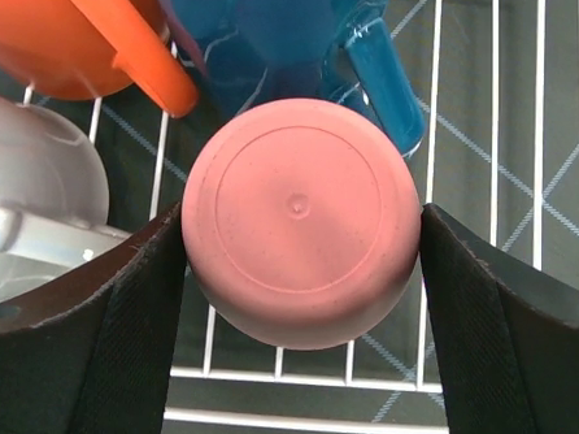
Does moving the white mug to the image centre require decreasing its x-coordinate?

no

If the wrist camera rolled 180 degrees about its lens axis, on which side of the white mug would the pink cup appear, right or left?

left

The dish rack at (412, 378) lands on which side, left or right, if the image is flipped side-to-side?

left

